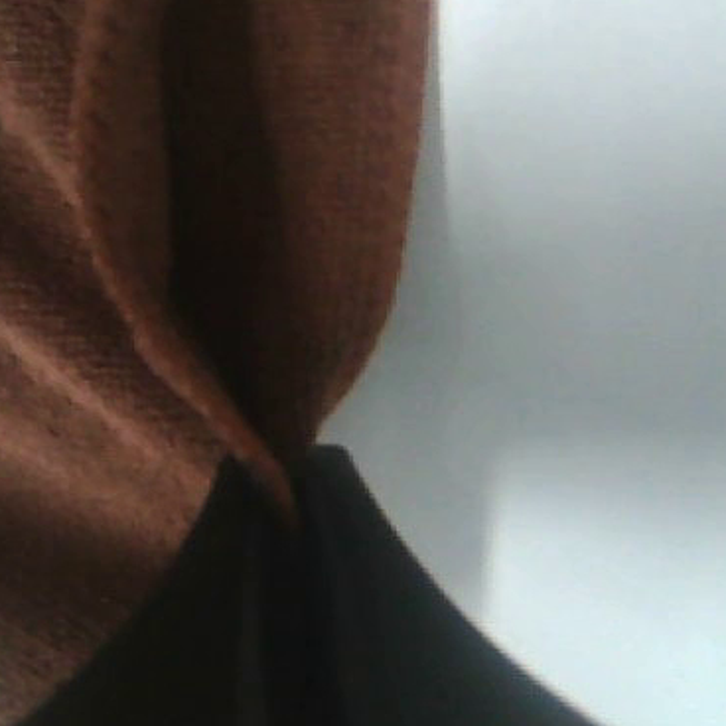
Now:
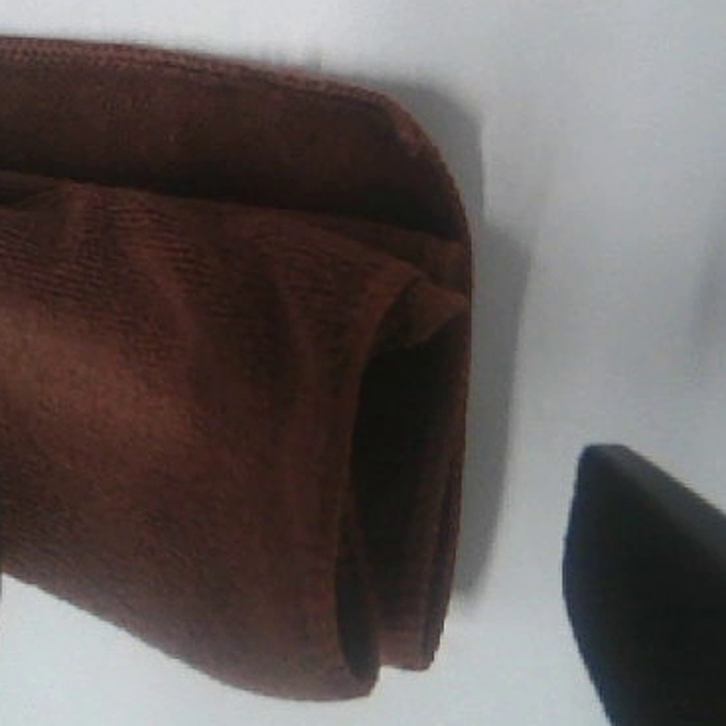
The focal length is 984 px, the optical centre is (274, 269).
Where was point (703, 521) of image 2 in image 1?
on the gripper
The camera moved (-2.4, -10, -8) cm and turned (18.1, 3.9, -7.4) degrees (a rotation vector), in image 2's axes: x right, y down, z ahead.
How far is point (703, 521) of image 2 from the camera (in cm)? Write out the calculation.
In image 1: it moves with the camera, so can't triangulate
Depth ≈ 9.7 cm
